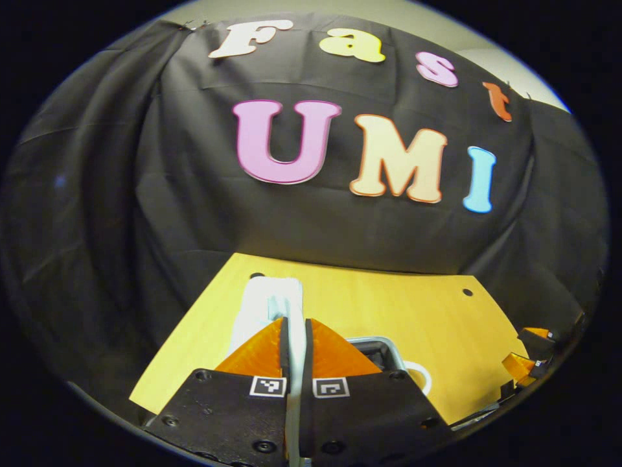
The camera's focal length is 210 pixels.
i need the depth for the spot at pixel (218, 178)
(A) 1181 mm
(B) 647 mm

B

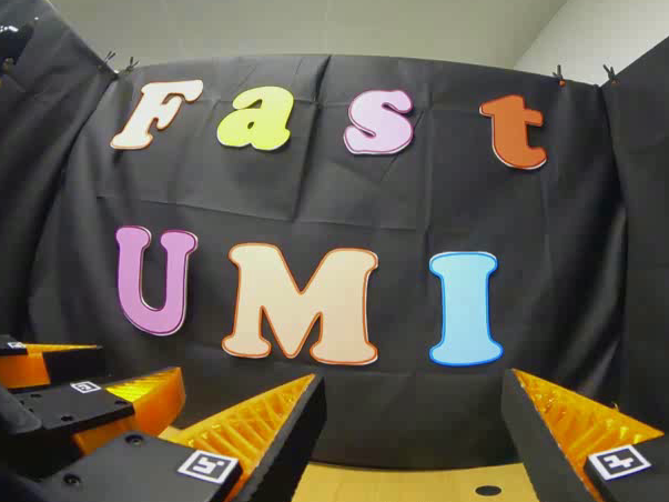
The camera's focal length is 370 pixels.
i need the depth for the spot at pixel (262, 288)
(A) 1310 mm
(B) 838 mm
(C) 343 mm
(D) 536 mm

B

